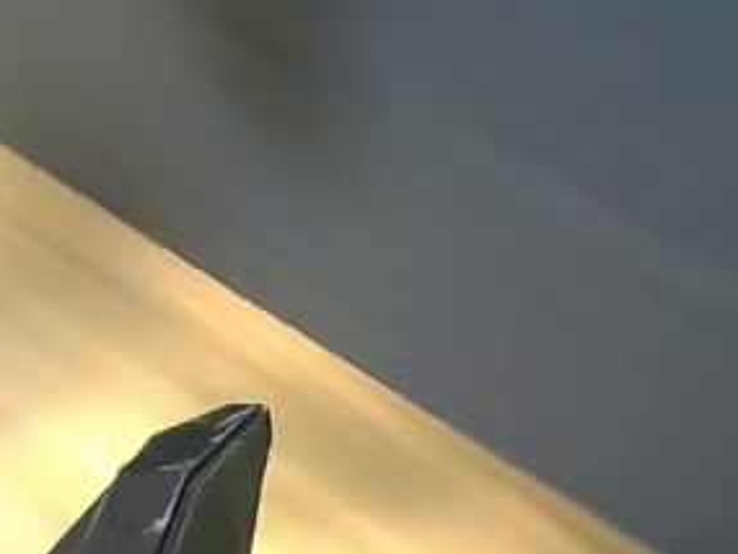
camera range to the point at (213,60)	36 centimetres
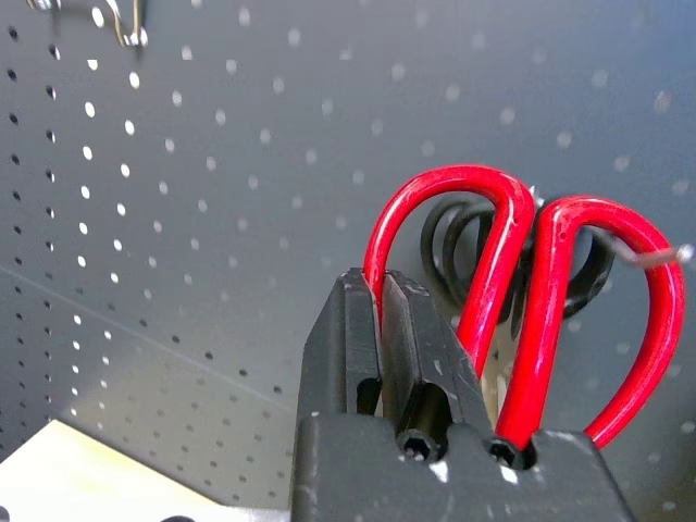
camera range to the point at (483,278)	11 centimetres
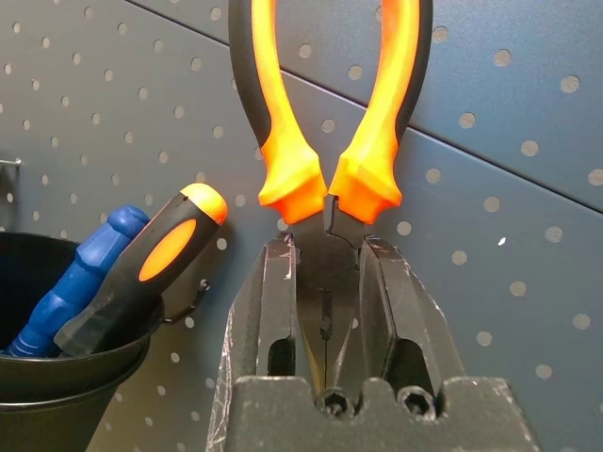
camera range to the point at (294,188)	10 centimetres
